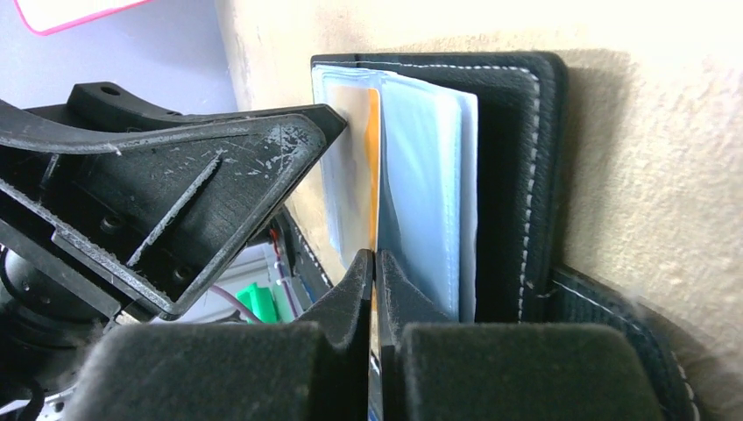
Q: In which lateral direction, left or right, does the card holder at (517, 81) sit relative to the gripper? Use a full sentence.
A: Relative to the end effector, the card holder at (517, 81) falls on the right.
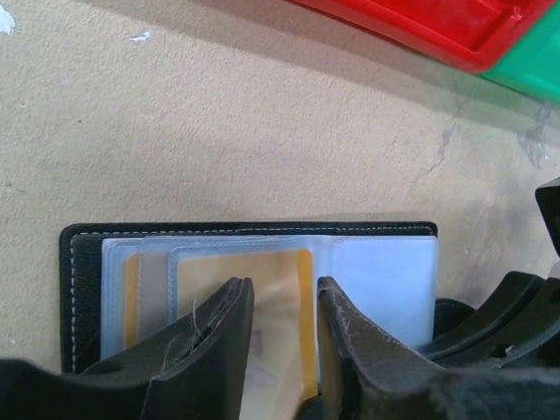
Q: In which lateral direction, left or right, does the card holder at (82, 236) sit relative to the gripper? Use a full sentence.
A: Relative to the end effector, the card holder at (82, 236) falls on the left.
